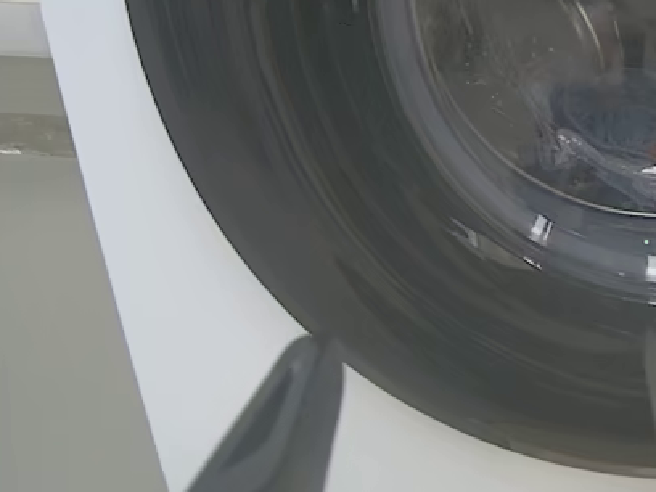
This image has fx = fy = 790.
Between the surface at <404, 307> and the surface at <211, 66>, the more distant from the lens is the surface at <404, 307>.
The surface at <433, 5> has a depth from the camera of 37.1 cm.
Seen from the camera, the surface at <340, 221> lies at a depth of 40.0 cm.
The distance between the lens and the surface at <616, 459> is 41.8 cm.
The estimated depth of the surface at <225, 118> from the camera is 35.9 cm.
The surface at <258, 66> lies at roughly 35.7 cm from the camera.
